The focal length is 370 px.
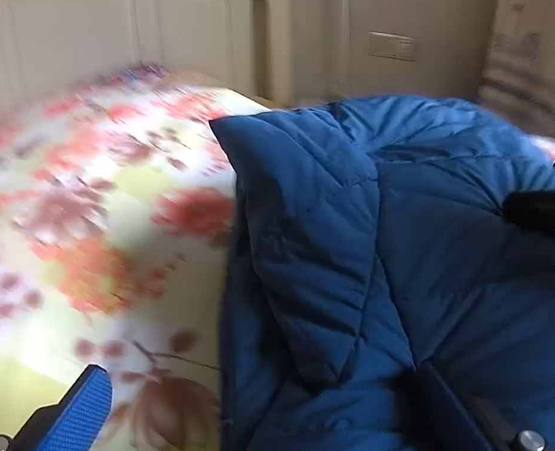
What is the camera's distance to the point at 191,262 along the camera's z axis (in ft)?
0.72

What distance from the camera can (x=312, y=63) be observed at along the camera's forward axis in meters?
1.06

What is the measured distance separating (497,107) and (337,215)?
0.97 m

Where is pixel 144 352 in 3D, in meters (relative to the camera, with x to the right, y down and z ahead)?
(-0.062, 0.058, 0.156)

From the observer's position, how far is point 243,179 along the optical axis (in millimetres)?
151

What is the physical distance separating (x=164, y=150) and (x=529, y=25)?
38.08 inches

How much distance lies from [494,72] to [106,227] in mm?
1026

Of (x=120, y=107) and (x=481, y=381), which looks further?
(x=120, y=107)

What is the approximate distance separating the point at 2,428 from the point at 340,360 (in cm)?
13.7

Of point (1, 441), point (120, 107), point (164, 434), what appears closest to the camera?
point (1, 441)

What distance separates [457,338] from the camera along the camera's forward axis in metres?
0.10

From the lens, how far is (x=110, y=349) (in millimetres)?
153

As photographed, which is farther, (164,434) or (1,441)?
(164,434)

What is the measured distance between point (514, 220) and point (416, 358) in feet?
0.25

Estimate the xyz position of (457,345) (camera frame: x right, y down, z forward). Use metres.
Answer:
(0.058, 0.037, 0.103)

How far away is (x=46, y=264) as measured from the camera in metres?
0.17

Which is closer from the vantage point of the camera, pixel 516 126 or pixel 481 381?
pixel 481 381

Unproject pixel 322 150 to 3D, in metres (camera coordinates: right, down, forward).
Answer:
(0.019, -0.032, 0.155)

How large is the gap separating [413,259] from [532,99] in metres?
0.97

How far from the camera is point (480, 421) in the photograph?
67 millimetres

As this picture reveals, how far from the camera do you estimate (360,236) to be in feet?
0.41

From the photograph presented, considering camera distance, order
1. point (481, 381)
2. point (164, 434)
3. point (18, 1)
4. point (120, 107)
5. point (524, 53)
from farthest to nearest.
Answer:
point (18, 1)
point (524, 53)
point (120, 107)
point (164, 434)
point (481, 381)

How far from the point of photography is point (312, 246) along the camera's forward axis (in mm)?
121
